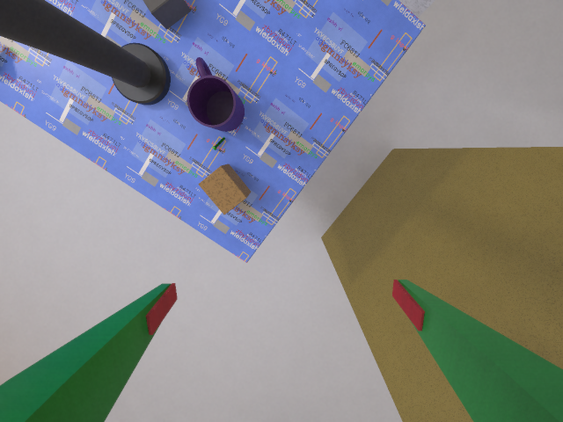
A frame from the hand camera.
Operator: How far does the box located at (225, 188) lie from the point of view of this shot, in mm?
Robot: It's about 406 mm away.
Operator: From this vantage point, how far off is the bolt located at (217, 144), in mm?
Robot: 445 mm or so.
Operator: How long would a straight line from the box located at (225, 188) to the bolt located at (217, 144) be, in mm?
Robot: roughly 94 mm
